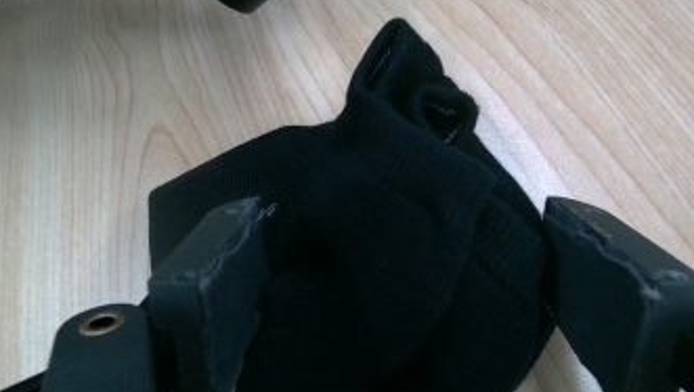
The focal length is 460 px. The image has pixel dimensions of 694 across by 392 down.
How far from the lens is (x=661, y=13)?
140mm

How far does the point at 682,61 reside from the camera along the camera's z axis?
13.1cm

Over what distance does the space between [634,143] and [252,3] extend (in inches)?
4.24

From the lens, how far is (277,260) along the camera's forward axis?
9.1 centimetres

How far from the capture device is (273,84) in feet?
0.503

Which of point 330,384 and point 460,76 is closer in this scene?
point 330,384

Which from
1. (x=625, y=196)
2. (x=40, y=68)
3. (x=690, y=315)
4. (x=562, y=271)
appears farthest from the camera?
(x=40, y=68)

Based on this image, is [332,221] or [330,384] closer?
[330,384]

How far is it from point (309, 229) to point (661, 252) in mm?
60

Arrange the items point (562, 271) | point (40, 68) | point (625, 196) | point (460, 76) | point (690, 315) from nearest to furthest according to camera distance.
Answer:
1. point (690, 315)
2. point (562, 271)
3. point (625, 196)
4. point (460, 76)
5. point (40, 68)

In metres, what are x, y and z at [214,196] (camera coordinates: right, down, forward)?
(-0.030, 0.000, 0.105)

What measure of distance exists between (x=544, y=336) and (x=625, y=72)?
9.3 centimetres

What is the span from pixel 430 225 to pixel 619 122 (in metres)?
0.074

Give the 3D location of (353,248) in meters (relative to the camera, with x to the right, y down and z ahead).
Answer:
(0.001, 0.011, 0.097)

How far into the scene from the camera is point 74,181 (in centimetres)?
14.9

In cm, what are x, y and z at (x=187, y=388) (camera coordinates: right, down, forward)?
(-2.3, 2.8, 6.7)

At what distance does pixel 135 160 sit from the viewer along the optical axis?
0.149 meters

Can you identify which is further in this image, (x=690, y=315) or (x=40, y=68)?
(x=40, y=68)

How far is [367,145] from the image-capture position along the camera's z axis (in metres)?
0.093

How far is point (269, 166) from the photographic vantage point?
0.336ft

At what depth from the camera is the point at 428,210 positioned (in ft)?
0.304

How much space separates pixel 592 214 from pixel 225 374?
0.227 feet

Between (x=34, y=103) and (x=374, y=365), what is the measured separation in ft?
0.526
